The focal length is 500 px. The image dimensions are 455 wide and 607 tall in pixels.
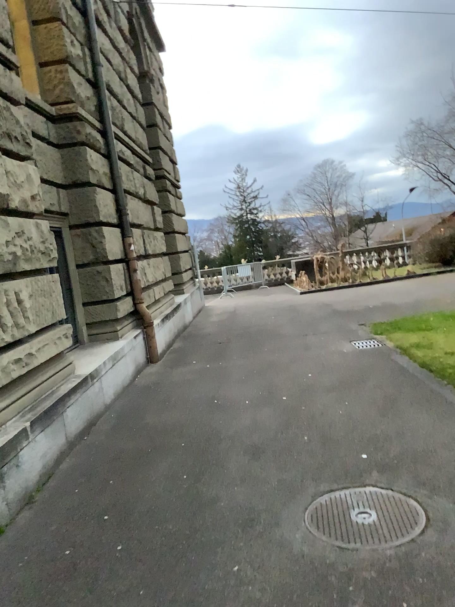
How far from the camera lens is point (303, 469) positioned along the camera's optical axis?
3449mm

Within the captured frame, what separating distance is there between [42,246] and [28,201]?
417mm

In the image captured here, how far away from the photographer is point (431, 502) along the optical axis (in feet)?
9.29

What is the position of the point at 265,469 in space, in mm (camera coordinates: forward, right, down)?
(3514, 271, 1201)

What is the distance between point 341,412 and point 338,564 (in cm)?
216

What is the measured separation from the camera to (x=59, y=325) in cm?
476

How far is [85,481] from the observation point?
141 inches

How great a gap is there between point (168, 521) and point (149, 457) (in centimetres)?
101

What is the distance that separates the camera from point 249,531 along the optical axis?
2752mm

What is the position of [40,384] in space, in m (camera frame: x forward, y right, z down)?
(4.15, -1.53, 0.72)

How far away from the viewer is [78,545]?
278cm

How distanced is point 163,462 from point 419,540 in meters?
1.93

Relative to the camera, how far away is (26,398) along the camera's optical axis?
3.88 m

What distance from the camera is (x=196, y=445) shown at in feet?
13.4

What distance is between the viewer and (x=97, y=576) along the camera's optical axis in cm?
248

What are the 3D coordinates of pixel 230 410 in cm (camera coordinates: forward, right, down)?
(492, 3, 110)
